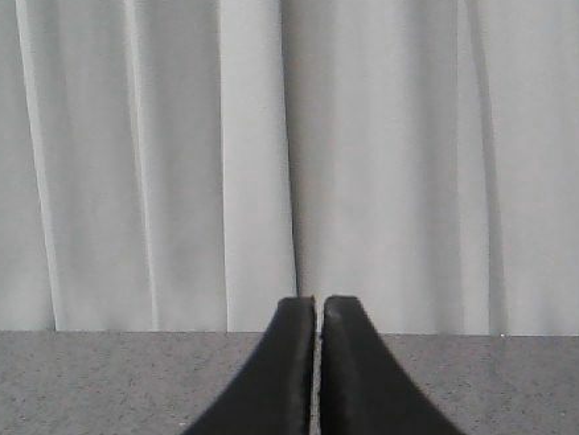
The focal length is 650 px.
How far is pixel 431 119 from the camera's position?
29.97 inches

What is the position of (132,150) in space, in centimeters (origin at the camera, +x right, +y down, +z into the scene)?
(-19.5, -8.5, 83.5)

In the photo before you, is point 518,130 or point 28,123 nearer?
point 518,130

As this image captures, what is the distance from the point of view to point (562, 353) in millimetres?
754

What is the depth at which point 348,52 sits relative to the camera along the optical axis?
2.522 ft

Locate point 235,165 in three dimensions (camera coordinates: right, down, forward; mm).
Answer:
(-64, -62, 795)

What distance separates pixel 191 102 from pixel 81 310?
1.025ft

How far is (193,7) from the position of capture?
2.527 ft

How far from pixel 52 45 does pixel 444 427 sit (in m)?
0.80

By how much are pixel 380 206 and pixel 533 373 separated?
25.1 cm

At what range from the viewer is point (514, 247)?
0.80 meters

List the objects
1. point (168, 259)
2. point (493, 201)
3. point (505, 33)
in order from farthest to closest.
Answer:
1. point (168, 259)
2. point (493, 201)
3. point (505, 33)

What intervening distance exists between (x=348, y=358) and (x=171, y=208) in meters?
0.75

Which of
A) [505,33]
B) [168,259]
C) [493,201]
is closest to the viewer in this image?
[505,33]

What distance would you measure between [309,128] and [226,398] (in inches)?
28.49

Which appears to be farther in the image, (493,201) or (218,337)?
(218,337)

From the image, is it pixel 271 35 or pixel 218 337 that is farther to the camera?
pixel 218 337

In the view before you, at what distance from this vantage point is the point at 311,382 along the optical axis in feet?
0.31

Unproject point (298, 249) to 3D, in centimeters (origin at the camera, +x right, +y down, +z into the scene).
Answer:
(1.1, 4.0, 83.0)

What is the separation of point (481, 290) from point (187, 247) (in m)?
0.37

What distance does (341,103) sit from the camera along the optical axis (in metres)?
0.79

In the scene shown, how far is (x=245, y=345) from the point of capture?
82.2 cm

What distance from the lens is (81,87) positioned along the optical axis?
809mm
